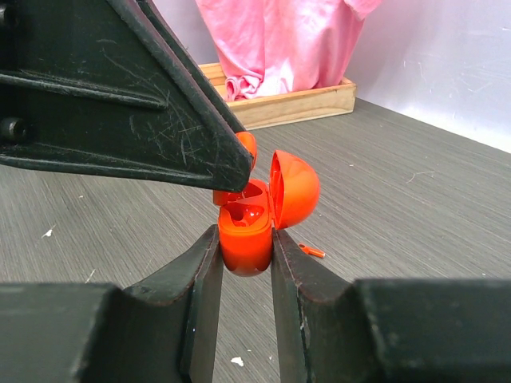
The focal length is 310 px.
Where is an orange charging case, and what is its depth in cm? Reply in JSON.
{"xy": [281, 203], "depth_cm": 11.0}
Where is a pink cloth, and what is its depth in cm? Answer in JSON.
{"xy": [279, 47], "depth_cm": 60.7}
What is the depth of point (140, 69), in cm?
9.1
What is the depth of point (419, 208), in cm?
39.0
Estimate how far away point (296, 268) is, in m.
0.09
